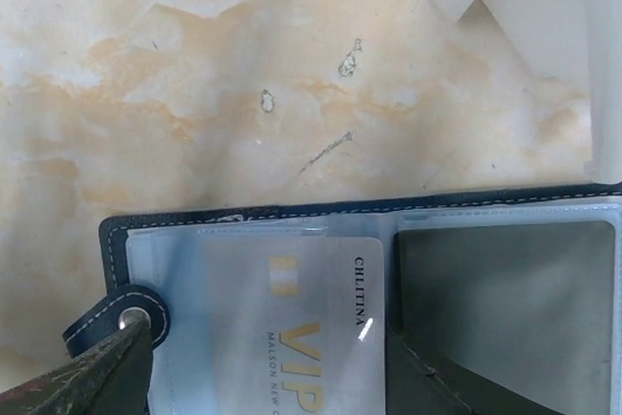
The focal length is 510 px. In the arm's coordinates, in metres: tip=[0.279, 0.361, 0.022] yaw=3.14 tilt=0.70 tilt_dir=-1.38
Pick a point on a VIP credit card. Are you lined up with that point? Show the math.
VIP credit card: pixel (296, 286)
Spot straight below the gripper: (265, 328)
Gap right in the image ≈ 0.009 m
Gap up in the image ≈ 0.013 m
Image right, in the arm's axes = (cos(yaw), sin(yaw)) = (cos(3.14), sin(3.14)) = (-1.000, 0.002)
Image up, in the arm's axes = (-sin(yaw), cos(yaw)) = (-0.002, -1.000)
Move = gap right × image right + gap up × image up = 0.009 × (-1.000, 0.002) + 0.013 × (-0.002, -1.000) = (-0.009, -0.013) m
New position = tip + move = (0.279, 0.361) + (-0.009, -0.013) = (0.270, 0.348) m
Distance to move = √((-0.009)² + (-0.013)²) = 0.016 m
Lined up (within 0.02 m)? 0.016 < 0.02, so yes
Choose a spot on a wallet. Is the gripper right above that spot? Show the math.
Wallet: pixel (517, 293)
Spot straight below the gripper: (265, 328)
Gap right in the image ≈ 0.071 m
Gap up in the image ≈ 0.013 m
Image right, in the arm's axes = (cos(yaw), sin(yaw)) = (cos(3.14), sin(3.14)) = (-1.000, 0.002)
Image up, in the arm's axes = (-sin(yaw), cos(yaw)) = (-0.002, -1.000)
Move = gap right × image right + gap up × image up = 0.071 × (-1.000, 0.002) + 0.013 × (-0.002, -1.000) = (-0.071, -0.013) m
New position = tip + move = (0.279, 0.361) + (-0.071, -0.013) = (0.208, 0.348) m
Distance to move = √((-0.071)² + (-0.013)²) = 0.072 m
Lined up (within 0.02 m)? 0.072 ≥ 0.02, so no
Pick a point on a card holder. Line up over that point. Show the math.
Card holder: pixel (493, 219)
Spot straight below the gripper: (265, 328)
Gap right in the image ≈ 0.063 m
Gap up in the image ≈ 0.033 m
Image right, in the arm's axes = (cos(yaw), sin(yaw)) = (cos(3.14), sin(3.14)) = (-1.000, 0.002)
Image up, in the arm's axes = (-sin(yaw), cos(yaw)) = (-0.002, -1.000)
Move = gap right × image right + gap up × image up = 0.063 × (-1.000, 0.002) + 0.033 × (-0.002, -1.000) = (-0.063, -0.033) m
New position = tip + move = (0.279, 0.361) + (-0.063, -0.033) = (0.216, 0.328) m
Distance to move = √((-0.063)² + (-0.033)²) = 0.071 m
Lined up before the move (within 0.02 m)? 0.071 ≥ 0.02, so no
